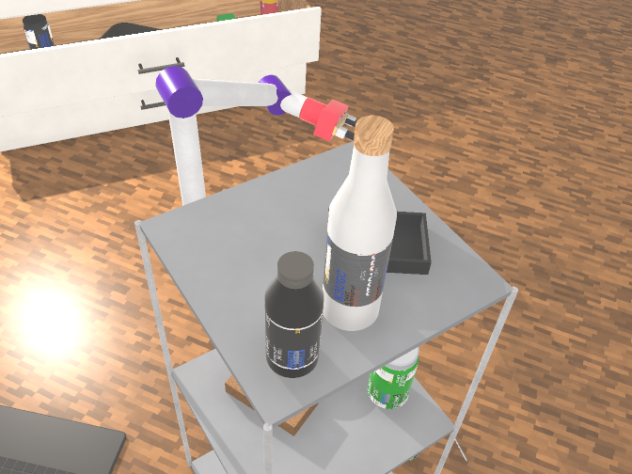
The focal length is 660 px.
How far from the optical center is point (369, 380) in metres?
0.949

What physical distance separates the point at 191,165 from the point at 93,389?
0.486 metres

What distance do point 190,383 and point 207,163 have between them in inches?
36.38

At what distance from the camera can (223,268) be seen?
2.336 ft

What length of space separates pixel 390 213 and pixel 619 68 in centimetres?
197.8

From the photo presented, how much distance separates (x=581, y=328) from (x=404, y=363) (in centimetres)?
76.0

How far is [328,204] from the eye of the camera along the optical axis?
78.7 centimetres

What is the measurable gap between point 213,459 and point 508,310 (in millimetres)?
706

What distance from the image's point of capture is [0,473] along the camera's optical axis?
3.851ft

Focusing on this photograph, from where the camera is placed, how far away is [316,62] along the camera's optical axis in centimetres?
215.0

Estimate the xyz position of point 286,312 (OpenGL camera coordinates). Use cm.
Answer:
(-2.5, -6.3, -55.5)

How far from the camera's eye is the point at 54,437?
1.224 m

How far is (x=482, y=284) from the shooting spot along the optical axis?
71.3 cm

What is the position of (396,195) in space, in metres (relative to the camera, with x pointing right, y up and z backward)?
(0.098, 0.051, -0.804)

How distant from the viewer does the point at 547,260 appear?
159.9cm

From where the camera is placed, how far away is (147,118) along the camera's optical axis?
1.865 m

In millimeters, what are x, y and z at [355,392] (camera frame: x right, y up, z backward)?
(57, -228, -968)

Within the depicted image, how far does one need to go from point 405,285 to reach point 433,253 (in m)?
0.059
